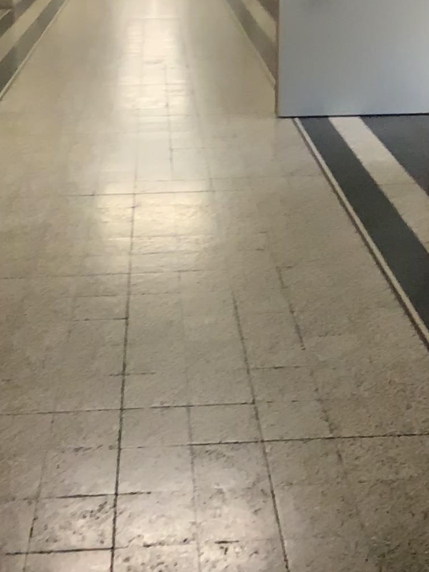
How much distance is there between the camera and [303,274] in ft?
11.8

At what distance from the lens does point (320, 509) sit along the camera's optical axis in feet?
7.60

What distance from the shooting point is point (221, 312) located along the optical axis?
3.31 metres

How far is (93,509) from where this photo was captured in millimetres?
2315

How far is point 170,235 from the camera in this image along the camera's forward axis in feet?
13.1

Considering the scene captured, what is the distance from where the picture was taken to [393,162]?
492cm

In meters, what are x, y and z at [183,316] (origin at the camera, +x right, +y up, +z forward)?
(-0.11, -0.11, 3.29)

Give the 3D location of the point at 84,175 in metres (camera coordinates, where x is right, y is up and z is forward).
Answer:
(-0.68, 0.58, 4.74)

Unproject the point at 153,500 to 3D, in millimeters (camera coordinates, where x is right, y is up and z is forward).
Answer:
(-155, -542, 2348)

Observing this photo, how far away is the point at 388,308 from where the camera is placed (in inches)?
131

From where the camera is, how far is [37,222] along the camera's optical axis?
415 cm

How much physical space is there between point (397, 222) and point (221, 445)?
6.13 feet

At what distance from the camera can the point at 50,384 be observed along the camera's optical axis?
2866 millimetres
